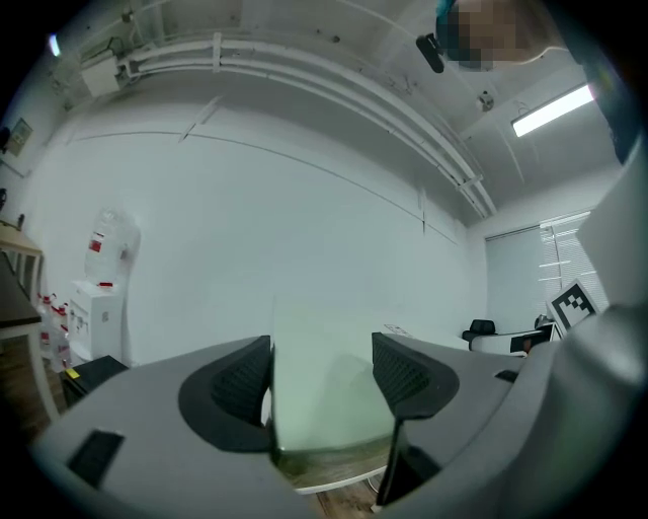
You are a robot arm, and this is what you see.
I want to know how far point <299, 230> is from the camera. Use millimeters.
Around 1020 mm.
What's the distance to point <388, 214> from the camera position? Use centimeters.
Around 136 cm.
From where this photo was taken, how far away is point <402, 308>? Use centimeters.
Around 126 cm.
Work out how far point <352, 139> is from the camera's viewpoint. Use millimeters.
Around 1378 mm.
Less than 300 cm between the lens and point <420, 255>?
Yes.
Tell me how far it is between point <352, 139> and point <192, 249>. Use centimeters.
Around 177 cm.
